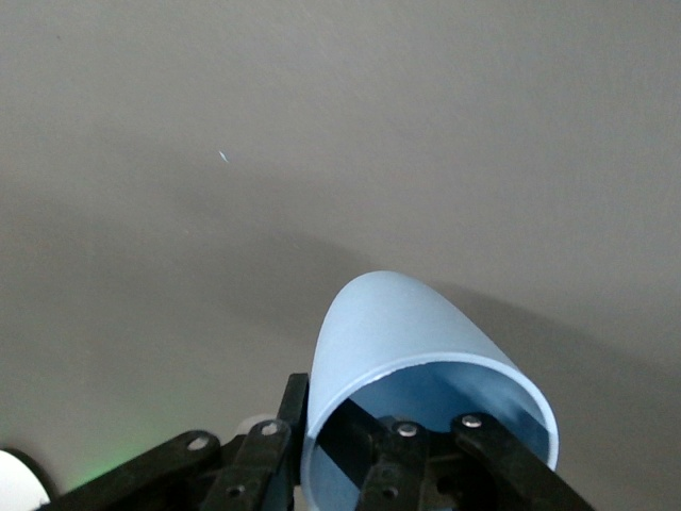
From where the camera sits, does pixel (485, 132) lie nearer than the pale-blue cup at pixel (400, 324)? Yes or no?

no

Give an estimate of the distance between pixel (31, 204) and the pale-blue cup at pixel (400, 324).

about 44.1 cm

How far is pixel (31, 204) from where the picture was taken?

about 41.9 cm

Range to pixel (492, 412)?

about 17.1 cm

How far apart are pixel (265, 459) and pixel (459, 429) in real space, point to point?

about 5.1 cm

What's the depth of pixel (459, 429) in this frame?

about 10.9 cm

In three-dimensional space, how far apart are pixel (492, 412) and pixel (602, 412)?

about 15.5 cm

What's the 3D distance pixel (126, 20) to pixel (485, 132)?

about 29.6 cm

